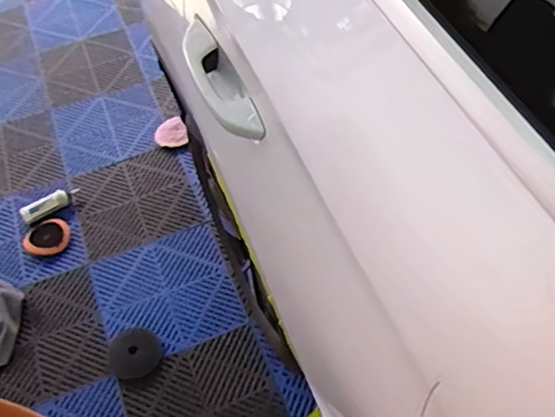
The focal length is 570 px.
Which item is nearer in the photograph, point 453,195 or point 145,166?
point 453,195

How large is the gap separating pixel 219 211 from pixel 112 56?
3.616 feet

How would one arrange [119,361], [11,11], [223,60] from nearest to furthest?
[223,60] < [119,361] < [11,11]

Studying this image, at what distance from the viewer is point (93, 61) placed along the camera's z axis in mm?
2273

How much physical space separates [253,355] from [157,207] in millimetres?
603

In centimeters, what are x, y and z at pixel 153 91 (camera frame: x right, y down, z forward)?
(-46.6, -43.9, 214.9)

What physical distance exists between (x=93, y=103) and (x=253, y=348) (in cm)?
116.8

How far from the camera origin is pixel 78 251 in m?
1.742

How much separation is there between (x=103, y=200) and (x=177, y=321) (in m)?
0.525

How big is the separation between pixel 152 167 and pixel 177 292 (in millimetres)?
483

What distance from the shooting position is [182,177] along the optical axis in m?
1.905

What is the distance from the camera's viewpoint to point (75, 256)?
1.728 meters

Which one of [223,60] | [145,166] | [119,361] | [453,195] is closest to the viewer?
[223,60]

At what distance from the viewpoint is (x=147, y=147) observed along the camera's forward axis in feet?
6.640

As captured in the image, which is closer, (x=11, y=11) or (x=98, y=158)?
(x=98, y=158)

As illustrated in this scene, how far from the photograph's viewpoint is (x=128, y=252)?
1.733 m

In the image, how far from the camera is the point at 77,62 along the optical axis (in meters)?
2.255

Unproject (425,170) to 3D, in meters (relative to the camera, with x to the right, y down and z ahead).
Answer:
(0.229, -0.060, 0.885)

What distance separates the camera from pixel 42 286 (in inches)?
65.84

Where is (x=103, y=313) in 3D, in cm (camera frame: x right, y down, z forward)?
(-49.8, 30.1, 163.1)

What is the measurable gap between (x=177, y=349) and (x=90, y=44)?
4.495ft

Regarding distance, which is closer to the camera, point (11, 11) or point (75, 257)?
point (75, 257)

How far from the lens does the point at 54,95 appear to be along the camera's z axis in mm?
2321
